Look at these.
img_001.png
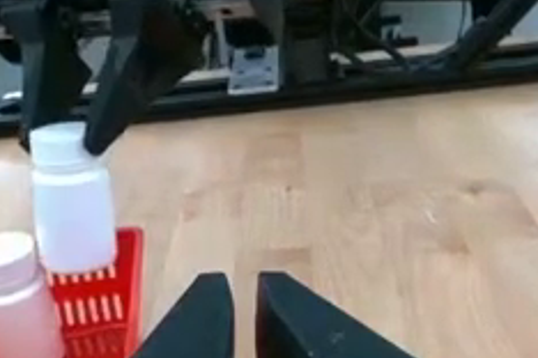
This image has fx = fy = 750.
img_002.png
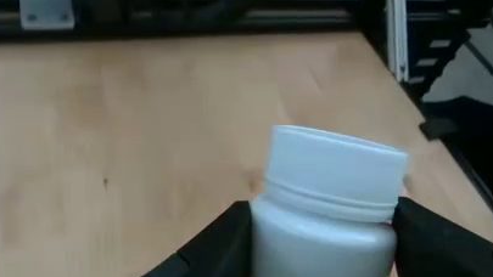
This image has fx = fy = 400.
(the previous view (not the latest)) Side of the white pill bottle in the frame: left.
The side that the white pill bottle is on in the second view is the right.
